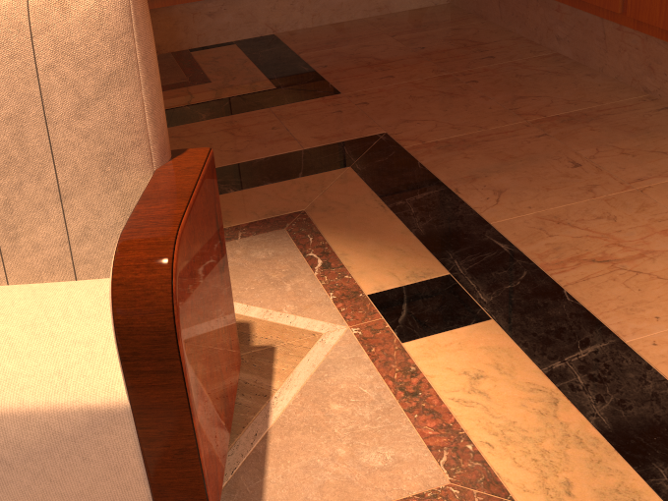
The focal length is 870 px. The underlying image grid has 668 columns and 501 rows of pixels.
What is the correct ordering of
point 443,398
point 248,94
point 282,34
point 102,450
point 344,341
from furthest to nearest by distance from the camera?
point 282,34 → point 248,94 → point 344,341 → point 443,398 → point 102,450

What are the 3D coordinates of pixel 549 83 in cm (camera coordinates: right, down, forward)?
(89, -70, 363)

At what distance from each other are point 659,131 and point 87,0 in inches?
87.3

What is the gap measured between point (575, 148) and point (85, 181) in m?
1.90

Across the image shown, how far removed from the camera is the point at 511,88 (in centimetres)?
361

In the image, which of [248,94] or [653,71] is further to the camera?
[248,94]

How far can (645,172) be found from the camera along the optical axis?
2.84m

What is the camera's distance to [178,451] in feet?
4.93

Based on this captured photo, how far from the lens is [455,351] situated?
2094mm

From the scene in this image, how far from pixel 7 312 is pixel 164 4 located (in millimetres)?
3044

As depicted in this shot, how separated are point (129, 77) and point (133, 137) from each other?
117 mm

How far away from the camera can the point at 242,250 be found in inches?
102

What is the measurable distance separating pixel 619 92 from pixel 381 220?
1359mm

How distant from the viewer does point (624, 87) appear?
11.5ft

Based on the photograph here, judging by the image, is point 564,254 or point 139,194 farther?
point 564,254

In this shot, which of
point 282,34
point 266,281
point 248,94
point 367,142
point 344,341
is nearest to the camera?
point 344,341

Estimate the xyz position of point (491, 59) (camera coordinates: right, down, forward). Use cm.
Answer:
(71, -87, 396)

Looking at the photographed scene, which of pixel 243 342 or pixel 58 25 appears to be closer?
pixel 58 25

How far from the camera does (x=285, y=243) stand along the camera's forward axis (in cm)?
261

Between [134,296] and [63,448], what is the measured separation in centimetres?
32

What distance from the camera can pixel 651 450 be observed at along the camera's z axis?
1768 mm

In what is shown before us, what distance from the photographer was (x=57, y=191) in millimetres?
1707

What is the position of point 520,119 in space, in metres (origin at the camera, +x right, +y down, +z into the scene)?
(0.71, -0.50, 3.31)
